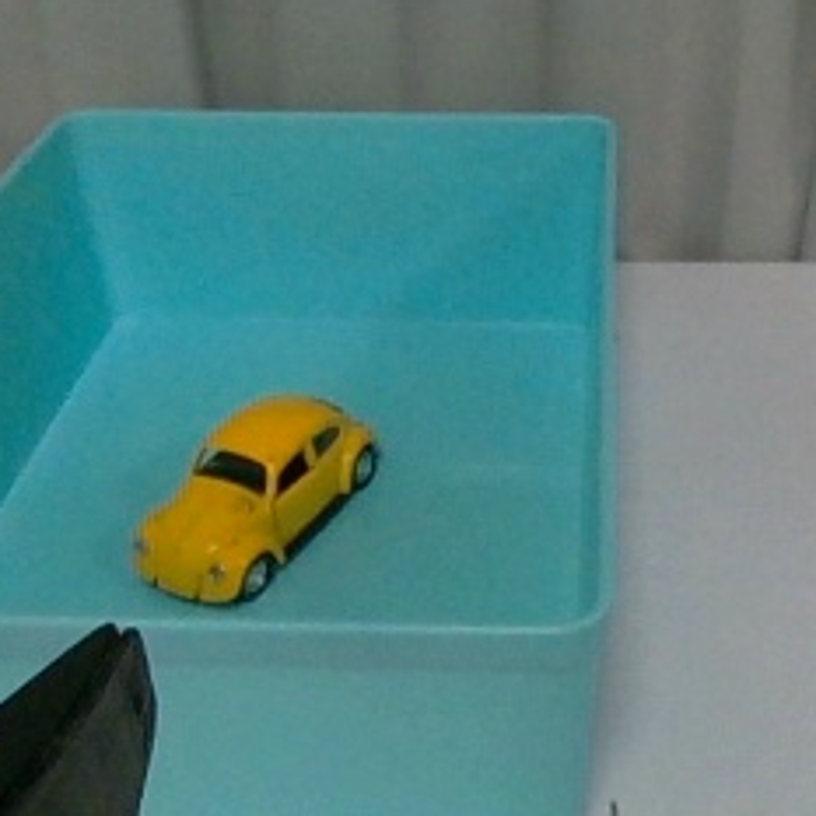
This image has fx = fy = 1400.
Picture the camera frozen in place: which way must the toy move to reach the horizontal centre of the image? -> right
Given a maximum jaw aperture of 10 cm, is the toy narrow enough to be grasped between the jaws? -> yes
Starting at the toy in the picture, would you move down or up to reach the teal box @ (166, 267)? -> up
